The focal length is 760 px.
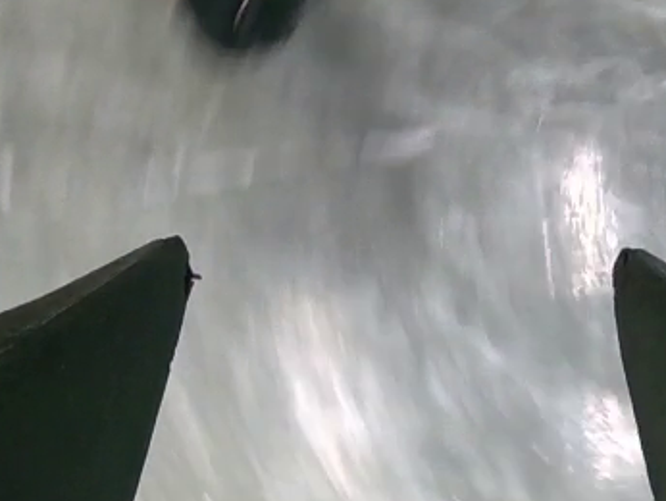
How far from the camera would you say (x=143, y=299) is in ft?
0.44

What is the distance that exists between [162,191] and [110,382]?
16.1 centimetres

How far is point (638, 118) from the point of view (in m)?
0.26

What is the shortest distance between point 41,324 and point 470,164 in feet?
0.61

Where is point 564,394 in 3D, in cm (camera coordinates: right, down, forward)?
(8.7, 5.4, 27.9)

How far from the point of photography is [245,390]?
0.29m

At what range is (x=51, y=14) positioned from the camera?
0.27 metres

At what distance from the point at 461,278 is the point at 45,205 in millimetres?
150

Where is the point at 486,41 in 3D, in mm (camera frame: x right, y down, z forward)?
(54, -74, 258)

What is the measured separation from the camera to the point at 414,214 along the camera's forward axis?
0.889 feet

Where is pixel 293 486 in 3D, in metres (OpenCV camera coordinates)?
(-0.014, 0.086, 0.292)

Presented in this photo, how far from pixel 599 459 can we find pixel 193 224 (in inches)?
6.86

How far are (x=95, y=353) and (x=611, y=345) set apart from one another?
0.689 ft

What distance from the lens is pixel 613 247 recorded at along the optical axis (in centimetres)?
26.8

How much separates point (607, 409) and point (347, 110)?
0.483 ft

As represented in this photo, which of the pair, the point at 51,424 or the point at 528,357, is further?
the point at 528,357

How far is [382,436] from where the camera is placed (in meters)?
0.29

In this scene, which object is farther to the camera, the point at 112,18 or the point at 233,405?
the point at 233,405

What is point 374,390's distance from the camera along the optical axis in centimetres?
28.3

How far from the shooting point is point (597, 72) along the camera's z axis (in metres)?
0.26

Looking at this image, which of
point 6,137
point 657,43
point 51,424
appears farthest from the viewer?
point 6,137

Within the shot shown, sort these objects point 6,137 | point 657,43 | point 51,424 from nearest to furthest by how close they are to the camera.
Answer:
point 51,424
point 657,43
point 6,137

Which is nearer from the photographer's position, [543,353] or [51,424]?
[51,424]
